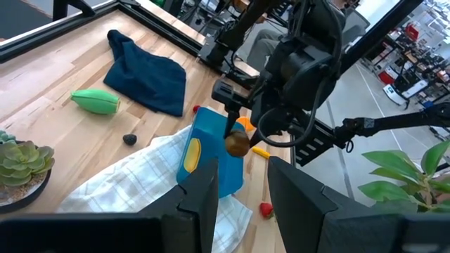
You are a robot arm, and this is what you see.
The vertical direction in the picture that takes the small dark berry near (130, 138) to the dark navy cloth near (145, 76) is up.
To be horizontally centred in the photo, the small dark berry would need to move right.
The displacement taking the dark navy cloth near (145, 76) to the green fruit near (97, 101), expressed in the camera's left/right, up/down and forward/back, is 5.0 cm left, 8.4 cm down and 14.0 cm back.
